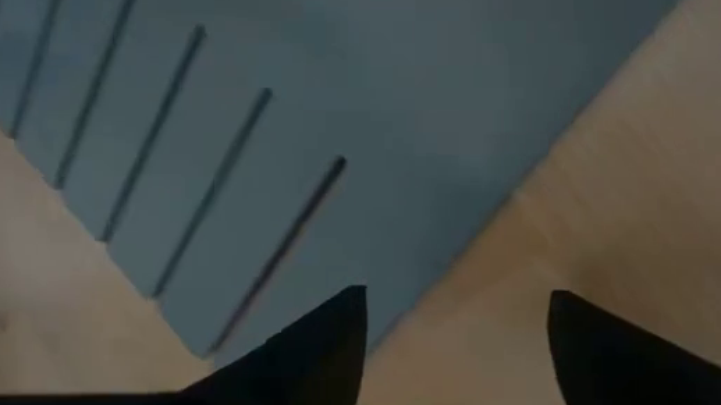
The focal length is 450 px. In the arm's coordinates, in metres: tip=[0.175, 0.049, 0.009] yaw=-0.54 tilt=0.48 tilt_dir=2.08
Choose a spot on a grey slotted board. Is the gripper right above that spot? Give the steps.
Grey slotted board: pixel (432, 73)
Spot straight below the gripper: (485, 287)
Offset right in the image ≈ -0.016 m
Offset up in the image ≈ 0.059 m
Image right, in the arm's axes = (cos(yaw), sin(yaw)) = (cos(-0.54), sin(-0.54)) = (0.858, -0.514)
Image up, in the arm's axes = (-sin(yaw), cos(yaw)) = (0.514, 0.858)
Move = offset right · image right + offset up · image up = -0.016 · (0.858, -0.514) + 0.059 · (0.514, 0.858) = (0.017, 0.059) m
New position = tip + move = (0.175, 0.049) + (0.017, 0.059) = (0.192, 0.108) m
Length of the move = √(0.017² + 0.059²) = 0.061 m
Lined up (within 0.02 m)? 0.061 ≥ 0.02, so no
